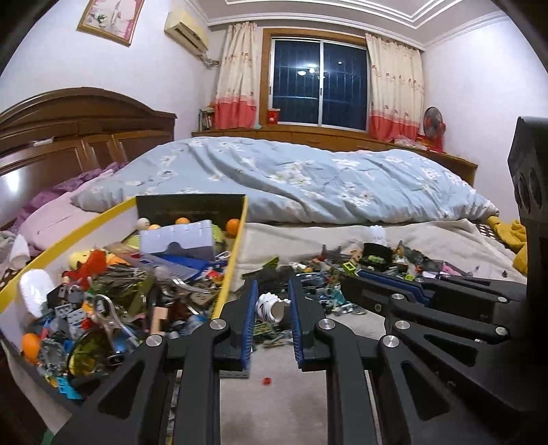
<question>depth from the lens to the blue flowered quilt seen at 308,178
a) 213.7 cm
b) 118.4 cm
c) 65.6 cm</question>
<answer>c</answer>
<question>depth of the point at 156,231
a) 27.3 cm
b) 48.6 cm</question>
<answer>a</answer>
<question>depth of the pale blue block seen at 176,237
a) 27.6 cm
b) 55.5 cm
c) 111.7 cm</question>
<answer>a</answer>
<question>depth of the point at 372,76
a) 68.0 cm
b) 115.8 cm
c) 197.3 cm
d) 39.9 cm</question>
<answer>c</answer>
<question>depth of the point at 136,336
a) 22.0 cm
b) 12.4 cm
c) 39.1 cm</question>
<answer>b</answer>
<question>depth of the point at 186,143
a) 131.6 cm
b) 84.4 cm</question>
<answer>b</answer>
